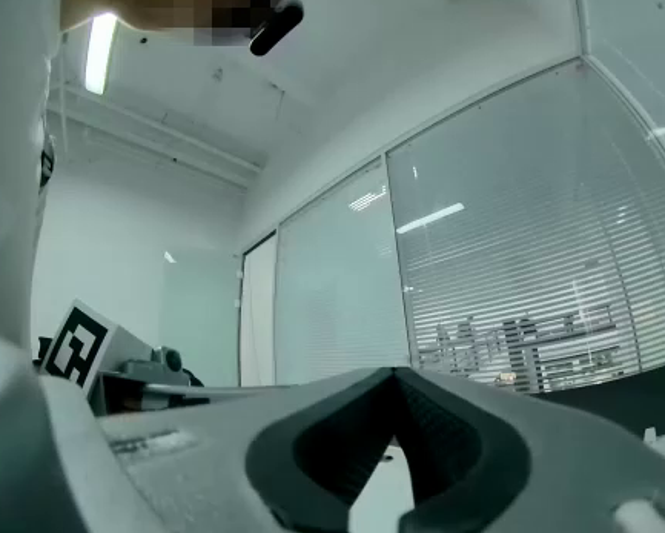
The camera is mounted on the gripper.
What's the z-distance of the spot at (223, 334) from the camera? ~260 centimetres
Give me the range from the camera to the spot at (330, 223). ~164 centimetres
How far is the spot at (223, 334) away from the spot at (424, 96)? ~293 centimetres
